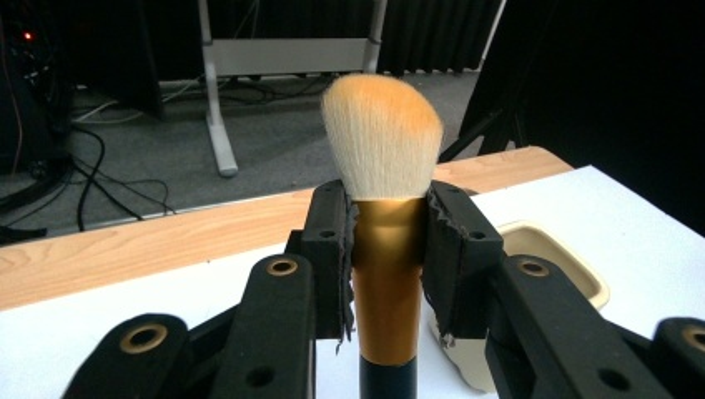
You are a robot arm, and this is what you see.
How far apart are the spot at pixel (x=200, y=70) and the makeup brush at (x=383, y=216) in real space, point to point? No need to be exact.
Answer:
214 cm.
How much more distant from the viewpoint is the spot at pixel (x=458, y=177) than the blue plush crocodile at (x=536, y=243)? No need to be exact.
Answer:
Blue plush crocodile not found.
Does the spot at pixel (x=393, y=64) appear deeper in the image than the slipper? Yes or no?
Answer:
Not visible.
